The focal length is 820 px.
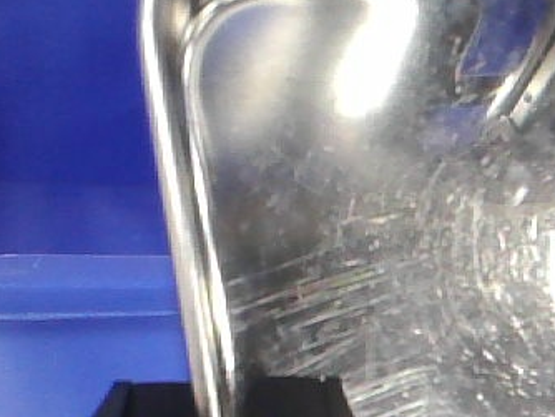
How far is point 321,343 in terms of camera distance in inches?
5.92

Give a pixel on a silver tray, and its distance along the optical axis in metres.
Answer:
(447,251), 0.167 metres

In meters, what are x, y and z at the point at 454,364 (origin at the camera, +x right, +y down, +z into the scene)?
(0.034, 0.031, 0.164)

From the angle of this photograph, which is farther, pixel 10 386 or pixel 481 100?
pixel 10 386

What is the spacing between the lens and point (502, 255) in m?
0.172

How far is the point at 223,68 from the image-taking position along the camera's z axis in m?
0.146

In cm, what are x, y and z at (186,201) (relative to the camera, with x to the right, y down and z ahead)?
(-1.4, -0.1, 12.8)

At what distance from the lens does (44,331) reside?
0.975 ft

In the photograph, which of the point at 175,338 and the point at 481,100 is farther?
the point at 175,338

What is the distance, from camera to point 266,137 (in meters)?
0.150

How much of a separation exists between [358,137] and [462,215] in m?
0.028

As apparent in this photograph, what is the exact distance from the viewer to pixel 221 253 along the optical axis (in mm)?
140

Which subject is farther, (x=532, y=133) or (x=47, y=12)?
(x=47, y=12)

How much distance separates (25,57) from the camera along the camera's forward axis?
1.719 ft

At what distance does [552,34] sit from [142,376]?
22.3cm

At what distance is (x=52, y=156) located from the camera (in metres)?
0.586

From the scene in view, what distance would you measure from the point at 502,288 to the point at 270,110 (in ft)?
0.203
